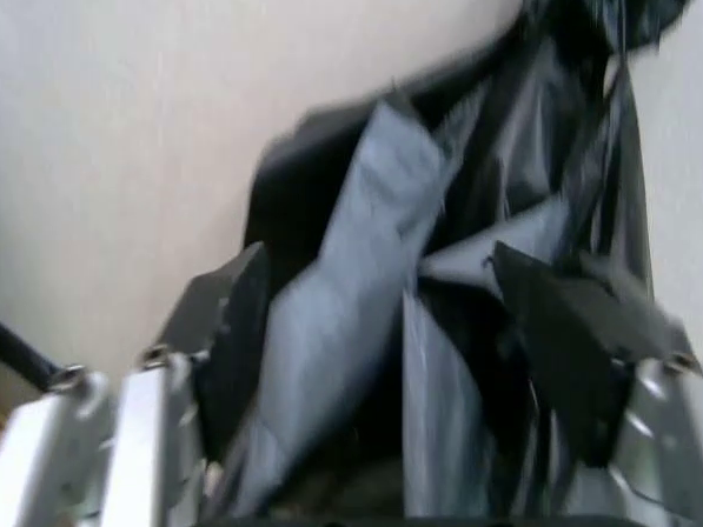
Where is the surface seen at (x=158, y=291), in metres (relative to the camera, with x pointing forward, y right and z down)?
(0.414, -0.212, 0.023)

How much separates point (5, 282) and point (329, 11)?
21.45 inches

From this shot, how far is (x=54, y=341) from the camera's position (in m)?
0.518

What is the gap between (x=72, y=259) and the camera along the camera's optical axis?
446mm

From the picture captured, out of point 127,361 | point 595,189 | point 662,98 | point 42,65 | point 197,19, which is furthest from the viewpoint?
point 127,361

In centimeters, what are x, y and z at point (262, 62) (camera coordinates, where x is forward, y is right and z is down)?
(29.8, -7.0, -11.8)

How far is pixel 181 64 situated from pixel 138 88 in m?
0.055

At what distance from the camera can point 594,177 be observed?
0.581 feet

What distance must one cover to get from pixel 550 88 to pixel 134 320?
44.9 centimetres

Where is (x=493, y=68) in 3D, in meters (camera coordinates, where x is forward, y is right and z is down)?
(0.212, 0.078, -0.080)

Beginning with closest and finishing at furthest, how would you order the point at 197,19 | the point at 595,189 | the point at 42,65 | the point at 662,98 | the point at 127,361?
the point at 595,189 < the point at 662,98 < the point at 197,19 < the point at 42,65 < the point at 127,361

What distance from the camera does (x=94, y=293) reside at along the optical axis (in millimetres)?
453

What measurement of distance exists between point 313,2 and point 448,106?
12.2cm

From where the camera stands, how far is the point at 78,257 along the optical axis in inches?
17.38

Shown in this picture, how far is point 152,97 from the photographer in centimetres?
34.0

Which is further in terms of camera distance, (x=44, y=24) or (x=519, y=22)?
(x=44, y=24)

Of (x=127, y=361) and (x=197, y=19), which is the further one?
(x=127, y=361)

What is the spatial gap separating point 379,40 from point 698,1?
179mm

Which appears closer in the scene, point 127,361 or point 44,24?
point 44,24

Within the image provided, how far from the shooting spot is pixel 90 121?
37.2 cm

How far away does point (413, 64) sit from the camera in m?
0.265

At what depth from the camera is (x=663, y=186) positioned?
0.243m

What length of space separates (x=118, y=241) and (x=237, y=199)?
16.8 centimetres
